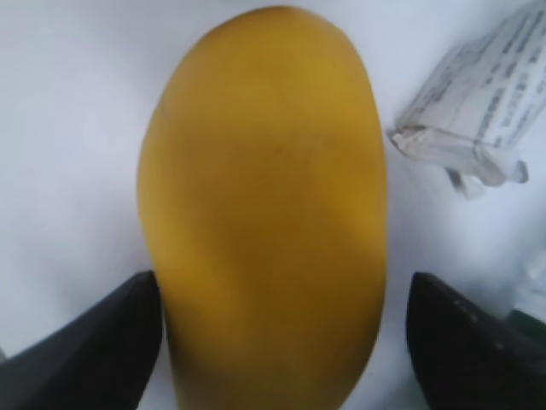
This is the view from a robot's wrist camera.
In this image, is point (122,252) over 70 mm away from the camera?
yes
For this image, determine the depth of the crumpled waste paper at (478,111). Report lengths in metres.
The depth is 0.115 m.
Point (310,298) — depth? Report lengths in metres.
0.085 m.
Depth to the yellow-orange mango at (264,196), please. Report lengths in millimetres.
Looks like 83 mm.
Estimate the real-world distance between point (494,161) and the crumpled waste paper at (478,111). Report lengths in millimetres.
~14 mm
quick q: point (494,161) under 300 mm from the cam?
yes
